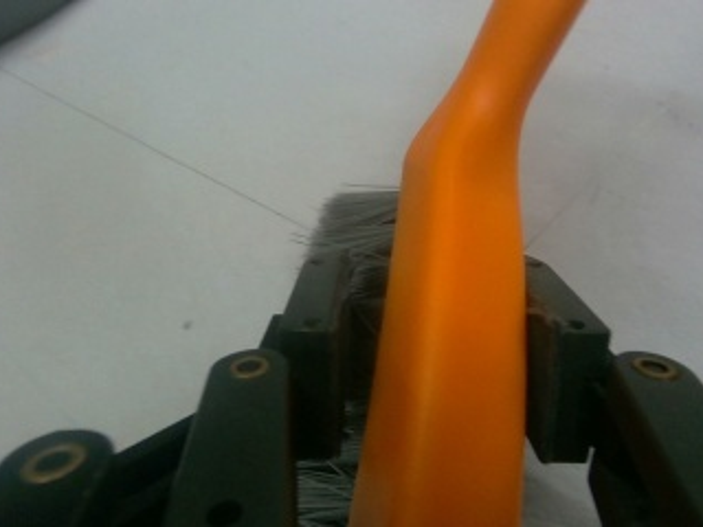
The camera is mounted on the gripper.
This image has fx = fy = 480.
Prompt: Does the camera see the point at (508, 132) from a shorter distance than the point at (304, 172)? Format: JSON
Response: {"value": true}

Prompt: depth of the point at (466, 207)
In inches, please. Format: JSON
Response: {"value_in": 3.4}

Prompt: Which of the point at (585, 38) and the point at (488, 420) is the camera farther from? Format: JSON
Response: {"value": "point at (585, 38)"}

Prompt: Tell me the distance from the camera to the point at (581, 214). In inches, please. Format: JSON
Response: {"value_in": 5.3}

Prompt: For this image, determine the depth of the point at (317, 80). In inches, please. Format: JSON
Response: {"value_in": 7.5}

Prompt: Measure the straight-line distance from the point at (317, 80) to the point at (488, 420). In inches, please. Format: JSON
Response: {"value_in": 6.2}

